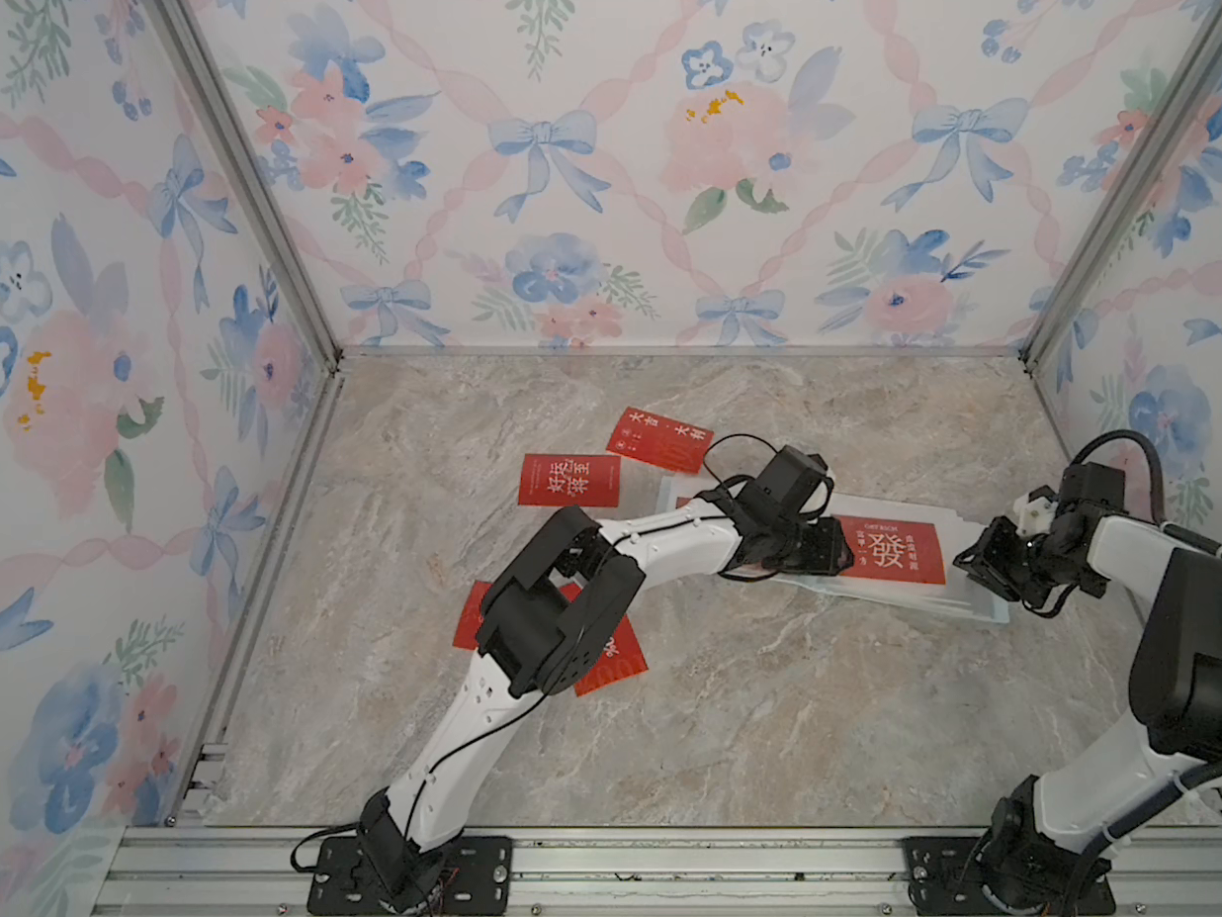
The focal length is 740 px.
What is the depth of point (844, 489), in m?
1.062
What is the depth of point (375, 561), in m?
0.989
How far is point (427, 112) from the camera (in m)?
0.953
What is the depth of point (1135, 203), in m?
1.008
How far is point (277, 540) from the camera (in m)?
1.050
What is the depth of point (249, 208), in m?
1.011
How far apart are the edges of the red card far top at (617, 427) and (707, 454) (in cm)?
14.2
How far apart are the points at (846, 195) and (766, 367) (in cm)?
29.7
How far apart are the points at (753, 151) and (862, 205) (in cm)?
18.2
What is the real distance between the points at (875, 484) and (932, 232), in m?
0.382
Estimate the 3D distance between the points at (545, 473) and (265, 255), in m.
0.515
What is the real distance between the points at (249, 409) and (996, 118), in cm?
108.1
